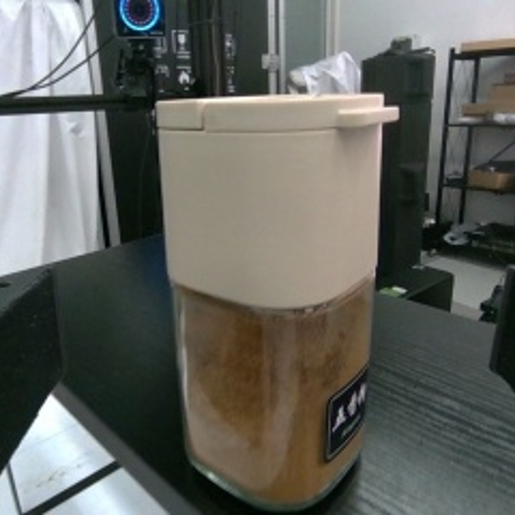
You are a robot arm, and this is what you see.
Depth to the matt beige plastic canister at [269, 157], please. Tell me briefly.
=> In camera coordinates, the matt beige plastic canister at [269, 157] has a depth of 114 mm.
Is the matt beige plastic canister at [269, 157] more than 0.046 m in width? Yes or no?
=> Yes
